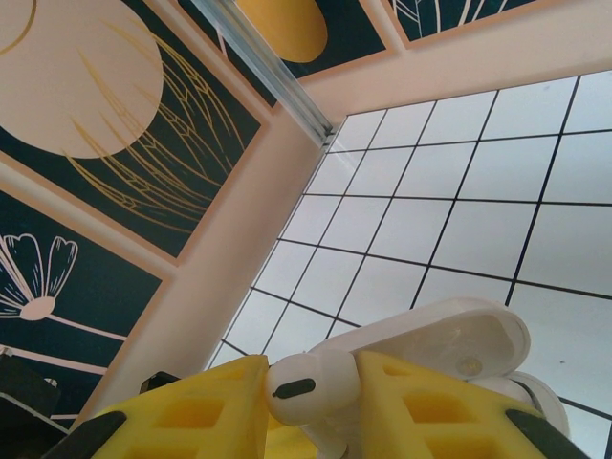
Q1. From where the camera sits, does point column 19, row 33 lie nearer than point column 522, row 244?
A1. Nope

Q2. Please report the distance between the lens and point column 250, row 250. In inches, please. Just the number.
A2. 29.2

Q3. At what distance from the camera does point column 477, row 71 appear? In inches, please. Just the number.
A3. 21.7

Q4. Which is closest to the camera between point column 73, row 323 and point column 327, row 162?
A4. point column 73, row 323

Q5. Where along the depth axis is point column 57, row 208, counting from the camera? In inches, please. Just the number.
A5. 20.9

